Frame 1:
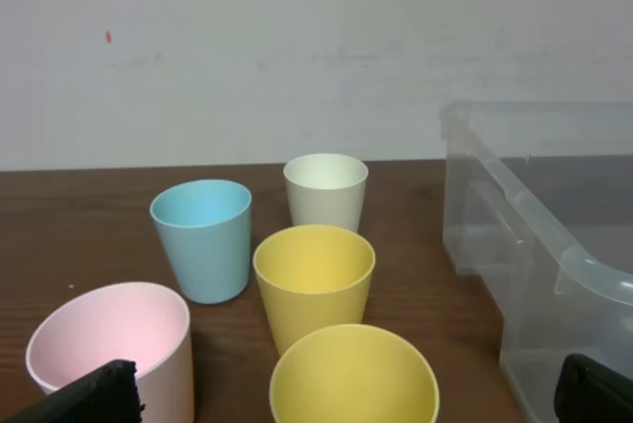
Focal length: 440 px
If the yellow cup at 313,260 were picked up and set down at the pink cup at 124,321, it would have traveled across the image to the left.
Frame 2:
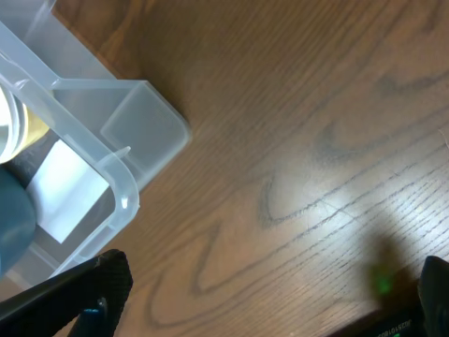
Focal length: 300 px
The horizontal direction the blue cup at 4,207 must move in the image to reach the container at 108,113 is right.
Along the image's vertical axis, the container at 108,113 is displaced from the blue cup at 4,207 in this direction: up.
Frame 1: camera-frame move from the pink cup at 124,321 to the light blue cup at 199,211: 0.4 inches to the right, 2.7 inches up and 4.1 inches forward
